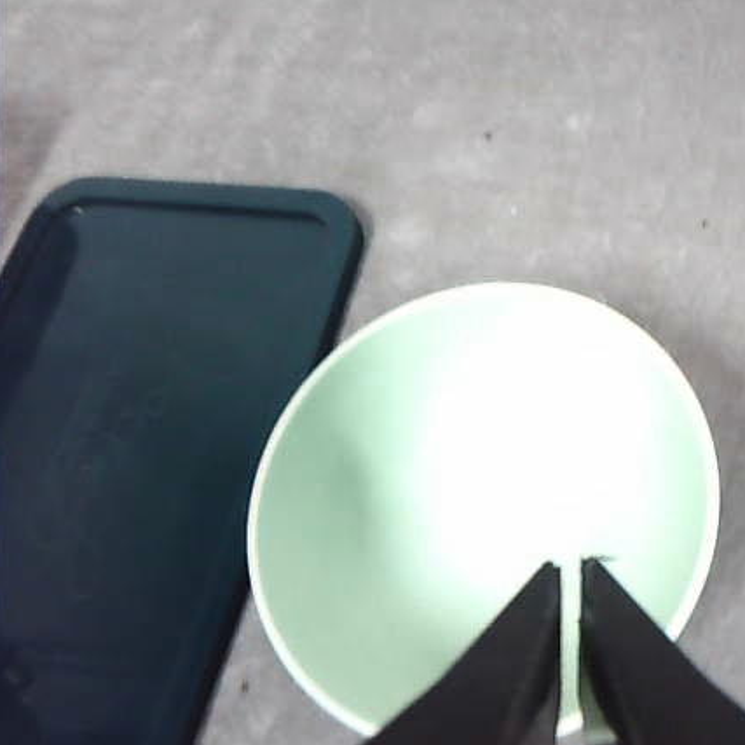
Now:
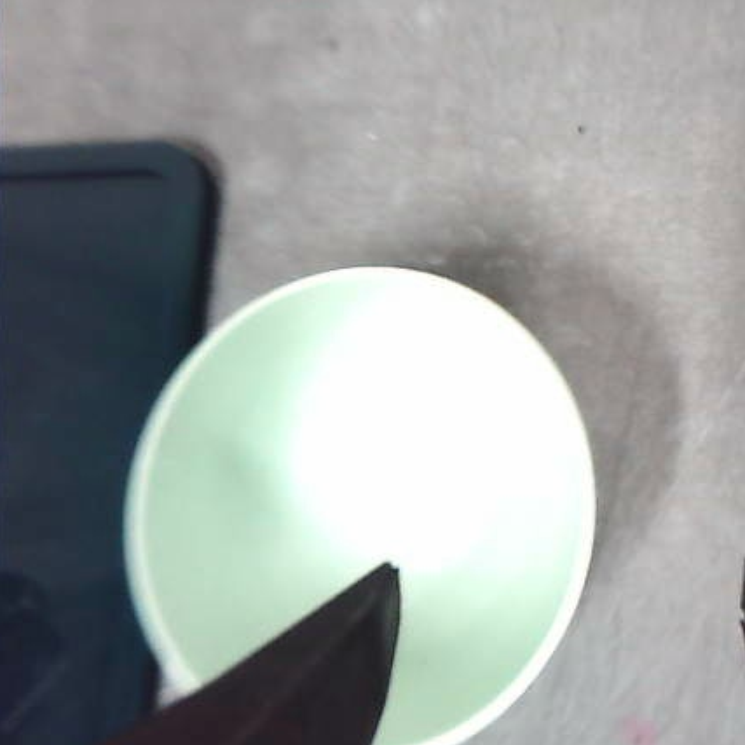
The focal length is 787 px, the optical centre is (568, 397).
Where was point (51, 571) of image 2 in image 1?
[129, 563]
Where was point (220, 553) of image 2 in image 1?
[318, 550]
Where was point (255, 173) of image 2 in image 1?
[402, 230]
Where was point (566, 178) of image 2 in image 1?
[687, 261]
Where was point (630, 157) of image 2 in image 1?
out of view
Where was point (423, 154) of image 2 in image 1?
[557, 229]
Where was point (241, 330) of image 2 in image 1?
[389, 334]
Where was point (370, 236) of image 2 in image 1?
hidden
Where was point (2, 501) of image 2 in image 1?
[97, 490]
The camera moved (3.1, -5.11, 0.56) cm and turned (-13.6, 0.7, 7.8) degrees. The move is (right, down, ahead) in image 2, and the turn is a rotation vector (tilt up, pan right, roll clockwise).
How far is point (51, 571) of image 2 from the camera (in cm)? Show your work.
In image 1: (129, 563)
Lens distortion: small
Without the rotation = (129, 563) rotated by (13.6, -0.7, -7.8) degrees = (143, 432)
Shift in y = 432 - 571 = -139 px
Pixels from centre = 432 - 397 = 35 px
Depth = (focal length · move down - pixels from centre · move ahead) / shift = (787 · (-5.11) - 35 · 0.56) / (-139) = (-4021.57 - 19.6) / (-139) = -4041.17 / (-139) = 29.1 cm
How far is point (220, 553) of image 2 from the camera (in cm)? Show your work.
In image 1: (318, 550)
Lens distortion: small
Without the rotation = (318, 550) rotated by (13.6, -0.7, -7.8) degrees = (323, 394)
Shift in y = 394 - 553 = -159 px
Pixels from centre = 394 - 397 = -3 px
Depth = (focal length · move down - pixels from centre · move ahead) / shift = (787 · (-5.11) - (-3) · 0.56) / (-159) = (-4021.57 - (-1.68)) / (-159) = -4019.89 / (-159) = 25.3 cm
